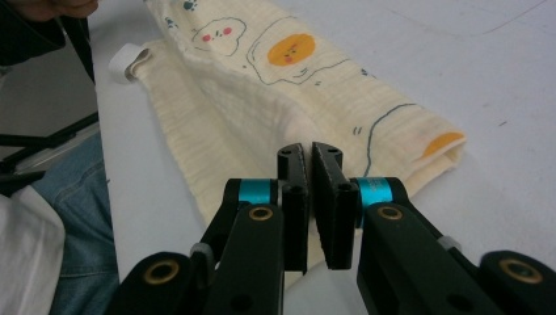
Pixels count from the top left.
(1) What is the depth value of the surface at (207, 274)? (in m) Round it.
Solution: Estimated at 0.06 m.
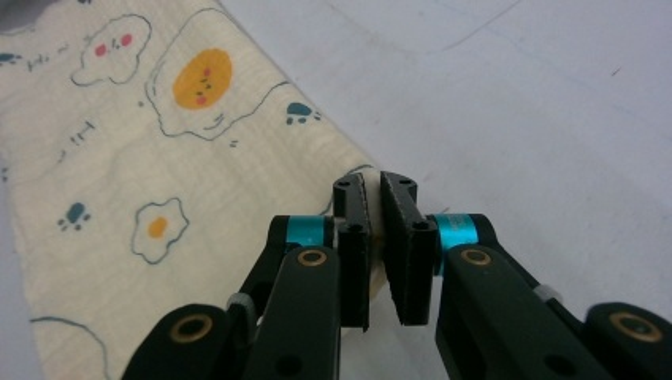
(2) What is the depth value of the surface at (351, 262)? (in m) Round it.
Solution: Estimated at 0.08 m.
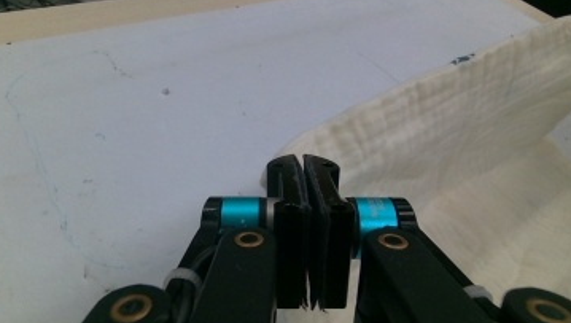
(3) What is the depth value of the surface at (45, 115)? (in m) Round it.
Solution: Estimated at 0.21 m.
